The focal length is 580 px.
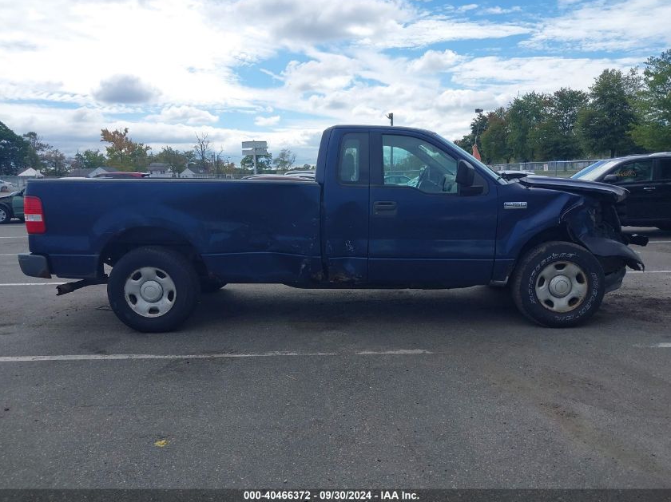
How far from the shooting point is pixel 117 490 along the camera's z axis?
3.06 meters

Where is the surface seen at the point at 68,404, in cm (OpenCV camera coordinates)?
(-193, 111, 417)

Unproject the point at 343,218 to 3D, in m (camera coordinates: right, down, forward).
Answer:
(0.07, -0.32, 5.67)

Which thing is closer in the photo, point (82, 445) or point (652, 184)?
point (82, 445)

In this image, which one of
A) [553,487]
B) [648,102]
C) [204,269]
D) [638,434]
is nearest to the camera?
[553,487]

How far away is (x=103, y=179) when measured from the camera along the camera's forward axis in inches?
221

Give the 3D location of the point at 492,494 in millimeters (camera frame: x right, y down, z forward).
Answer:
(809, 1256, 2985)

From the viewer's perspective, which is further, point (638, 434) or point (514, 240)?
point (514, 240)

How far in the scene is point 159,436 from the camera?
144 inches

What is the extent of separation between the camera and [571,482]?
3.09 meters

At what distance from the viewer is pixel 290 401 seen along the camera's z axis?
163 inches

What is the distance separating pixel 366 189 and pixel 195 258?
198cm

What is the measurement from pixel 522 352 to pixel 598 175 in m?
8.19

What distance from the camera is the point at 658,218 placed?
12.1 meters

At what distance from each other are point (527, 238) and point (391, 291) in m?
2.42

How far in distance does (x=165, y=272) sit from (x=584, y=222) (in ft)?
13.9

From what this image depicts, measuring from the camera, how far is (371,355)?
5107 mm

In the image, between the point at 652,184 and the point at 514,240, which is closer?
the point at 514,240

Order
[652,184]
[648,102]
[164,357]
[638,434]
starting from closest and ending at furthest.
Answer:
[638,434], [164,357], [652,184], [648,102]

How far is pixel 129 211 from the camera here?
18.6 ft

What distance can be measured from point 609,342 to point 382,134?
115 inches

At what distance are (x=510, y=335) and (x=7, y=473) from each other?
14.1ft

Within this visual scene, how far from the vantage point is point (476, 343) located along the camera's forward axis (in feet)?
17.8
